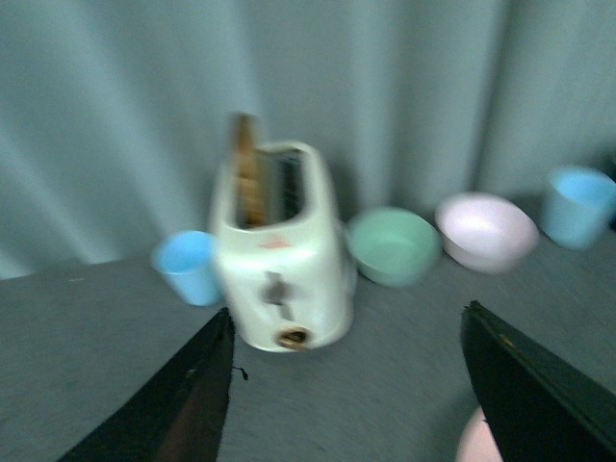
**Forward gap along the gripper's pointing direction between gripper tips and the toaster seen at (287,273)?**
21.9 centimeters

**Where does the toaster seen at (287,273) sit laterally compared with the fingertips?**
2.8 centimeters left

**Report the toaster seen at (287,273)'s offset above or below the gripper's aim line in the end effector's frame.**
14.2 centimeters down

